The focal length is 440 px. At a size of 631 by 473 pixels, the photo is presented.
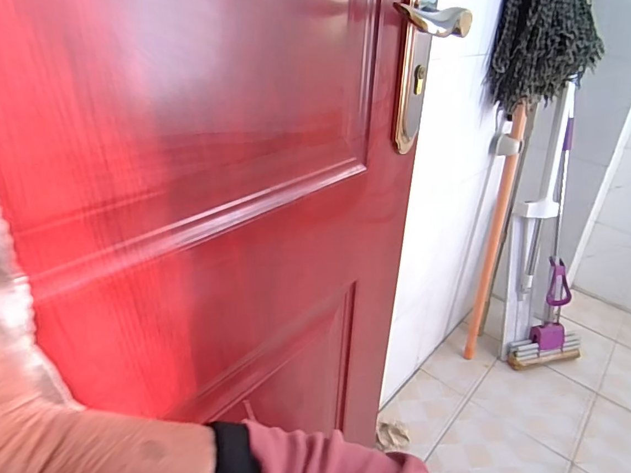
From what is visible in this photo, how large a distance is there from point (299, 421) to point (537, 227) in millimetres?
1002

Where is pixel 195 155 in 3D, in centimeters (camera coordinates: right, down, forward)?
(-7.3, -5.1, 28.9)

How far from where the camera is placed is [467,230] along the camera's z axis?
1248mm

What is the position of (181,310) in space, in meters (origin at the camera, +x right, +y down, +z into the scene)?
(-0.092, 0.052, 0.326)

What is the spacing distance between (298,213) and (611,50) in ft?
4.168

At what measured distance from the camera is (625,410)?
1.132m

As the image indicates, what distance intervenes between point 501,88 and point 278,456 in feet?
3.050

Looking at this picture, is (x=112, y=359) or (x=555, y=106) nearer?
(x=112, y=359)

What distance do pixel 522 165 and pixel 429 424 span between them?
2.545ft

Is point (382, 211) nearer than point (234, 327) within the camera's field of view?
No

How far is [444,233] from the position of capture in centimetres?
122.4

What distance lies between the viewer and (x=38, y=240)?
243mm

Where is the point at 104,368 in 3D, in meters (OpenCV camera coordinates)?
(-0.130, 0.083, 0.296)

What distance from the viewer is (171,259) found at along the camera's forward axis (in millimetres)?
305

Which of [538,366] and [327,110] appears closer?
[327,110]

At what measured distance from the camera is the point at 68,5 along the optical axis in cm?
21.2

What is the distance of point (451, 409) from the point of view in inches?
45.66

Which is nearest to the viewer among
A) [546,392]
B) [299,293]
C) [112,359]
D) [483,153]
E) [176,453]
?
[176,453]

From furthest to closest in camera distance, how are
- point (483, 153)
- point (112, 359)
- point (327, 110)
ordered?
point (483, 153) > point (327, 110) > point (112, 359)

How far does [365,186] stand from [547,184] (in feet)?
3.094

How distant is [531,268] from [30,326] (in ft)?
4.275

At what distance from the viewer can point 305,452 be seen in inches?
10.44

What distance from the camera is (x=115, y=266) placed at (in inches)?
10.97
